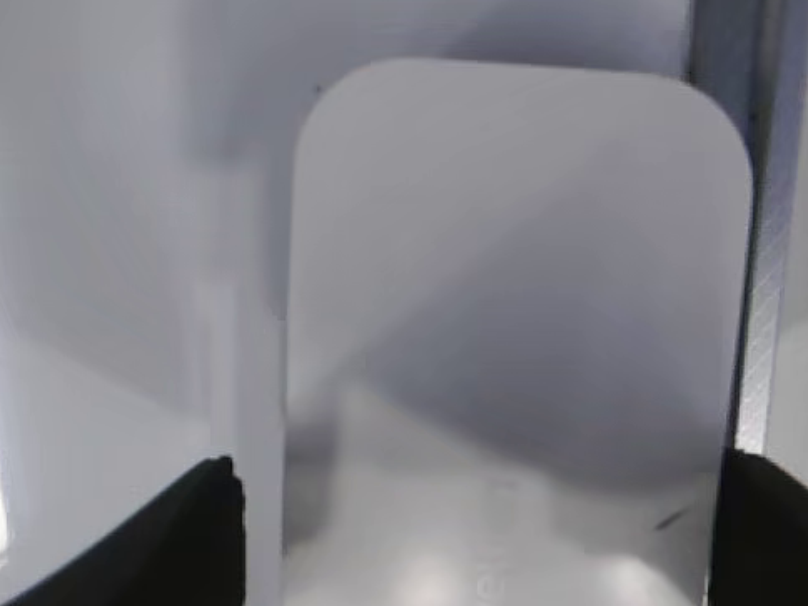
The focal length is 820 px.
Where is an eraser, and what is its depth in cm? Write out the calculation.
Pixel: (511, 399)
Endpoints: (287, 409), (724, 427)
Apparent size = √((724 - 287)² + (427 - 409)²) = 437 px
Real size ≈ 6.1 cm
Depth = focal length · real size / apparent size = 820 · 6.1 / 437 = 11.4 cm
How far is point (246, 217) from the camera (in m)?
0.140
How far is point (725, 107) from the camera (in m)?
0.130
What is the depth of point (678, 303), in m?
0.112
